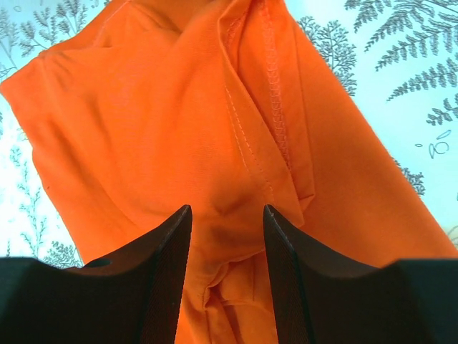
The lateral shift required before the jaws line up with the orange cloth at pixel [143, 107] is 5.7 cm to the left.
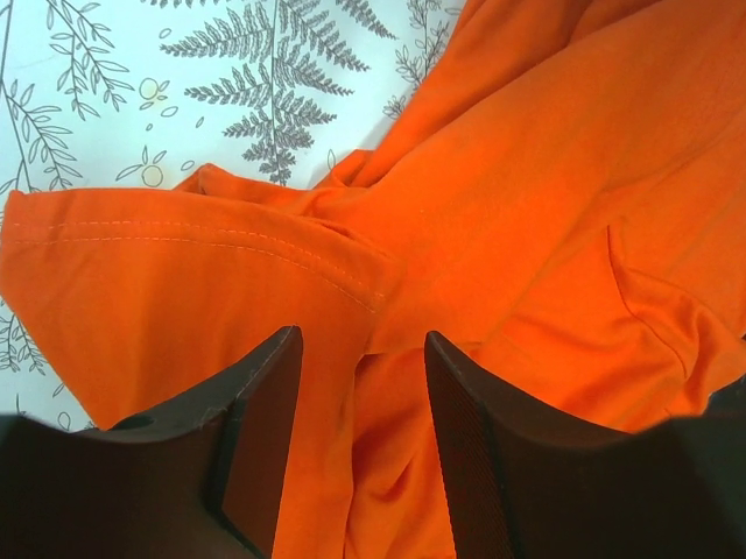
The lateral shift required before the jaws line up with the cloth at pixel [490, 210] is 5.1 cm to the right.
